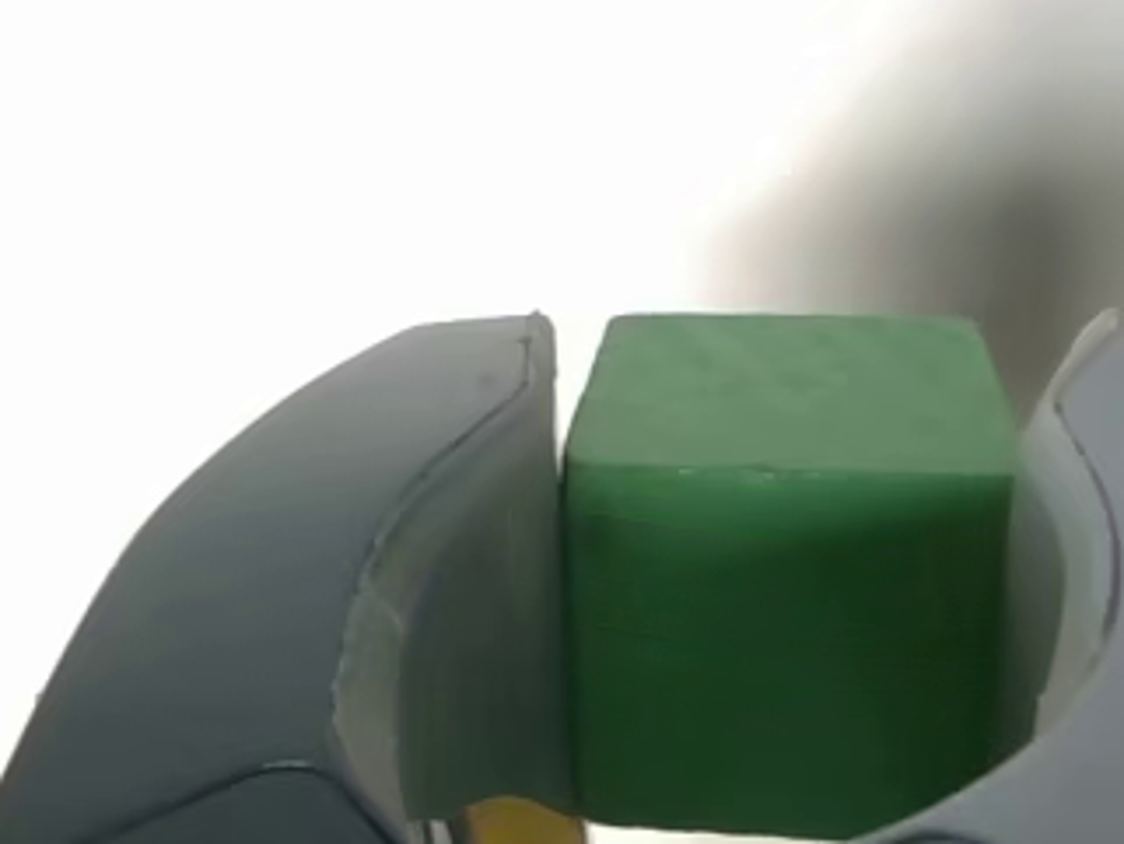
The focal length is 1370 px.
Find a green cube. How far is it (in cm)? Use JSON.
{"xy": [789, 481], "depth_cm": 11.1}
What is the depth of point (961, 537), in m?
0.110
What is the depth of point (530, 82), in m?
0.271
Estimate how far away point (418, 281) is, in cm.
29.5
